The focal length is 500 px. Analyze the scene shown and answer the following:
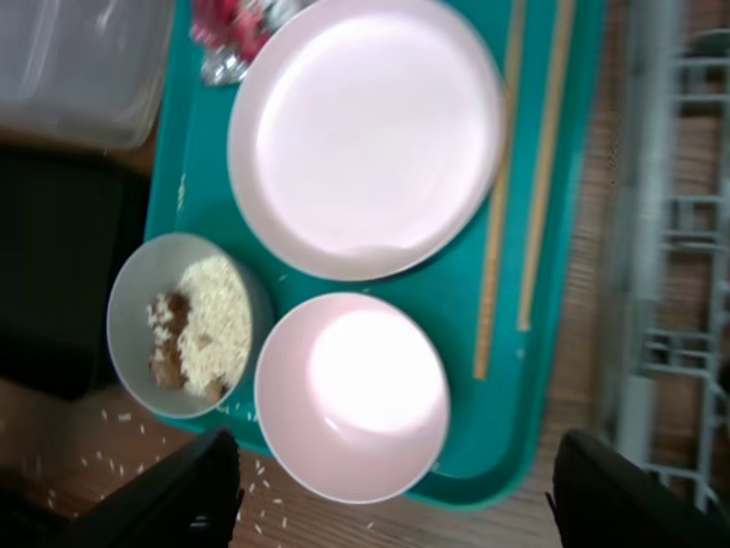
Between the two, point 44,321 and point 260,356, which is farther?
point 44,321

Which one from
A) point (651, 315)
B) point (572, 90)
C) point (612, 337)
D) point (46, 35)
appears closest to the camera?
point (651, 315)

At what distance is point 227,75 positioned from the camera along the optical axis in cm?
36.6

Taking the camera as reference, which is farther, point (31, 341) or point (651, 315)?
point (31, 341)

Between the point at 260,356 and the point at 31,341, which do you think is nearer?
the point at 260,356

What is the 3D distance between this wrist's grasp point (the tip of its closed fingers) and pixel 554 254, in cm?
21.7

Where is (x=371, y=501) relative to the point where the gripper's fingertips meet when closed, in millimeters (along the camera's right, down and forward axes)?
(-1, 92, 180)

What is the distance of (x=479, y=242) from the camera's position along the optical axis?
300 mm

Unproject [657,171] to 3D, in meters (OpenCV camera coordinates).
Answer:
(0.110, -0.039, 0.178)

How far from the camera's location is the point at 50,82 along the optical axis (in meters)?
0.316

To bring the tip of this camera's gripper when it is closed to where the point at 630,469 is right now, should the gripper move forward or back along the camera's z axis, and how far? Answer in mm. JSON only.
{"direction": "back", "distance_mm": 22}

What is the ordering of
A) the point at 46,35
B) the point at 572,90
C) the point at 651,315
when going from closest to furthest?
1. the point at 651,315
2. the point at 572,90
3. the point at 46,35

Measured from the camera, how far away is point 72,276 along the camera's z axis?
43.2 cm

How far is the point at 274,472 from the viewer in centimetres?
35.7

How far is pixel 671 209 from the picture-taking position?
25.2cm

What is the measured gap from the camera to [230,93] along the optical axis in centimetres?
37.5

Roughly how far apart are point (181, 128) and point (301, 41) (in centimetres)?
12.1

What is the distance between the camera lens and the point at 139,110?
38.8 cm

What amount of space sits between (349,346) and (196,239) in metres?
0.121

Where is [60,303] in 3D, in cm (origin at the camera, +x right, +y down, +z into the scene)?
(-26.1, 2.5, 43.7)

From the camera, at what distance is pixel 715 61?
0.240 meters

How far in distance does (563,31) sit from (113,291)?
336 mm

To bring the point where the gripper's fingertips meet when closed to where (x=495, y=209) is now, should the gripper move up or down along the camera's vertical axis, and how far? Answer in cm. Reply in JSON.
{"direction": "up", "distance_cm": 7.4}

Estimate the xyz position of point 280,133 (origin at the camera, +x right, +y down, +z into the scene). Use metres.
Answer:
(-0.059, -0.099, 0.352)

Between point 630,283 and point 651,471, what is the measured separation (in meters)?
0.128

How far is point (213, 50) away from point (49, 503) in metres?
0.403

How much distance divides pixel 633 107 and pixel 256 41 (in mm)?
257
